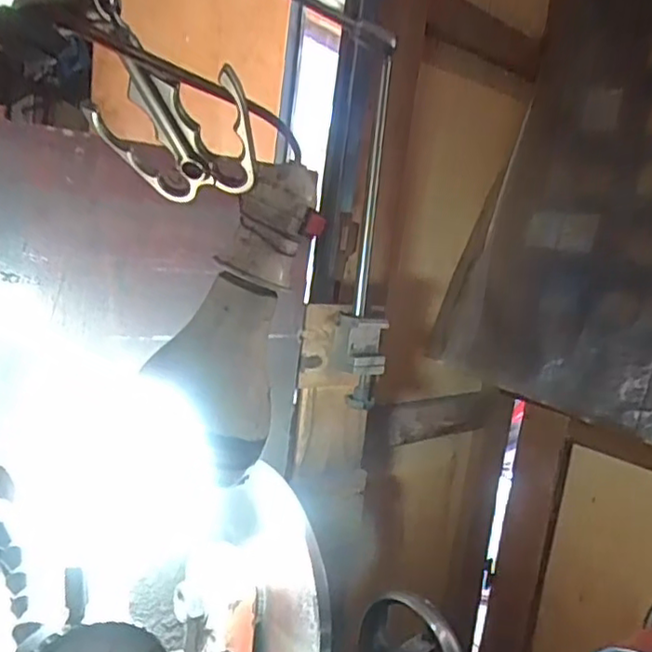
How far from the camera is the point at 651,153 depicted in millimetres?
1051

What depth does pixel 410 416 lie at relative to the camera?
1.16m

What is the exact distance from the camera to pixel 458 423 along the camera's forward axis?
126.8cm

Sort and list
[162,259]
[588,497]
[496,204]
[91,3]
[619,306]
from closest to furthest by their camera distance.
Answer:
[91,3] < [162,259] < [619,306] < [496,204] < [588,497]

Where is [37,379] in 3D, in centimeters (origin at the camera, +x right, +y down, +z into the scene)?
(-26.2, 4.9, 59.2)

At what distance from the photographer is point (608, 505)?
52.01 inches

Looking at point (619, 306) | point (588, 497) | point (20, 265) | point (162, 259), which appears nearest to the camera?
point (20, 265)

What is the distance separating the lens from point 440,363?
120.7 centimetres

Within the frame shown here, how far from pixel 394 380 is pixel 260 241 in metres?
0.86

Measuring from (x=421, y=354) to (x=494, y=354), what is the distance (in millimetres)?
188

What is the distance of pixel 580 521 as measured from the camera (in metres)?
1.34

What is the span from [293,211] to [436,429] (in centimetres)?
96.0

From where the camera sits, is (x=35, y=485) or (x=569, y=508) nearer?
(x=35, y=485)

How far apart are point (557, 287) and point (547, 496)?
1.444 feet

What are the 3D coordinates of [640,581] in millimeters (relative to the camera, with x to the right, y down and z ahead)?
(637, 519, 1308)

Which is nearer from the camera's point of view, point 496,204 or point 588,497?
point 496,204

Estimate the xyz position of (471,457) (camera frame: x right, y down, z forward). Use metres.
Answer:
(0.299, 0.271, 1.341)

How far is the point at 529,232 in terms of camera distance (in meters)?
1.15

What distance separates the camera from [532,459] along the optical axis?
4.413 ft

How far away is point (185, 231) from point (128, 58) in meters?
0.37

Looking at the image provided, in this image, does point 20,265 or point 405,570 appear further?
point 405,570

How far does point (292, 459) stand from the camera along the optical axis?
0.81 m

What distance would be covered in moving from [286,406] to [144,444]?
18.6cm
